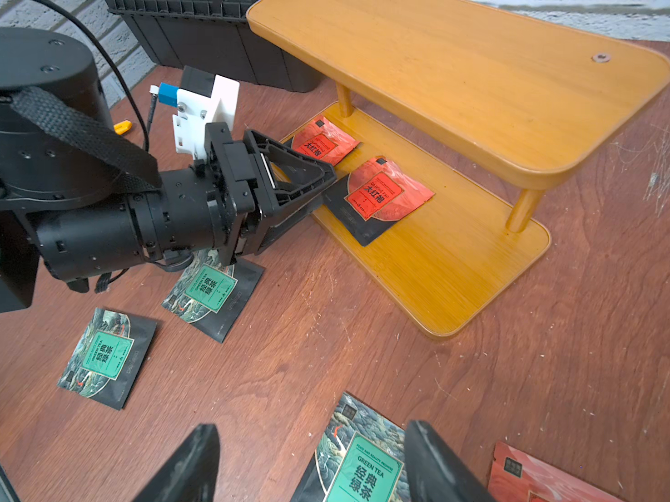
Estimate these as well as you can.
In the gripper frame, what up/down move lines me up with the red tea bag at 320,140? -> 49 mm up
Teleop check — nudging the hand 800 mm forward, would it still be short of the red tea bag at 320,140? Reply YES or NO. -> NO
